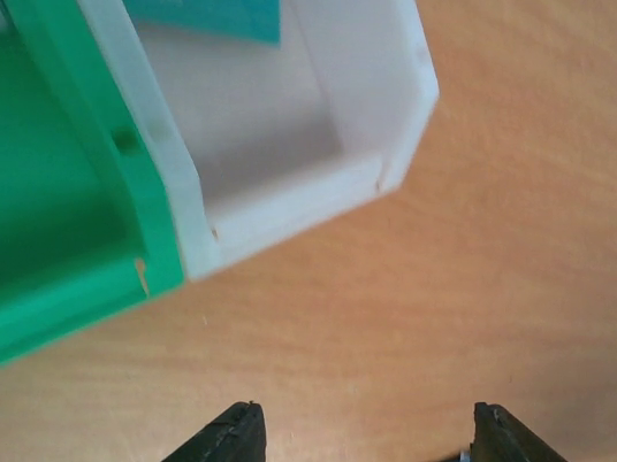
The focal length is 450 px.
> how far left right up down to get on the teal credit card
(in centimetres) Tell me briefly.
The move is 6.1 cm left and 8.7 cm up.
> How far forward is the teal credit card, measured from the fingertips along where the gripper points (centimetres)? Tell me briefly.
18.1 cm from the fingertips.
